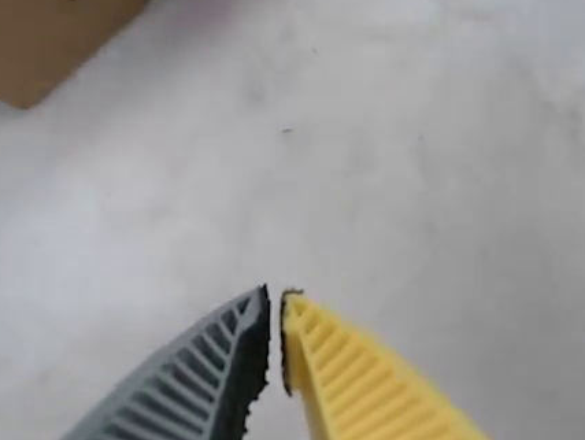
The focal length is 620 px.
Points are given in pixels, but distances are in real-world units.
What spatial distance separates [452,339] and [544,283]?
0.090 feet

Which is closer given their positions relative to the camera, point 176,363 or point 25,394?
point 176,363

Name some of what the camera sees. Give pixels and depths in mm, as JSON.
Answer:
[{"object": "bare table", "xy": [498, 129], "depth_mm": 167}]

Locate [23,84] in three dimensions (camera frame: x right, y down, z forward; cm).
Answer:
(-7.7, -3.9, 18.2)

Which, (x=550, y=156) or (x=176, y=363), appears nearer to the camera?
(x=176, y=363)

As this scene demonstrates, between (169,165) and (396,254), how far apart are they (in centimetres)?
7.4

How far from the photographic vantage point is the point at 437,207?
0.547 ft

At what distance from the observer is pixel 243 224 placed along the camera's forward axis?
179 mm

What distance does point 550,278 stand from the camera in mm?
157

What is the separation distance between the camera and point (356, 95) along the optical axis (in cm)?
17.8

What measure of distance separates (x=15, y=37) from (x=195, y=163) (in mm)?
57

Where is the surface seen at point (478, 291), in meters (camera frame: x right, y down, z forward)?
(0.049, 0.019, 0.160)

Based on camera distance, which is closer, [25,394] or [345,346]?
[345,346]

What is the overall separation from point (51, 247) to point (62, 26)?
6.5cm

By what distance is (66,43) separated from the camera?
0.588ft

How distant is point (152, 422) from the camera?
93mm

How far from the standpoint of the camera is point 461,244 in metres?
0.163

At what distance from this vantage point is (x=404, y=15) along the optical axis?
180 millimetres
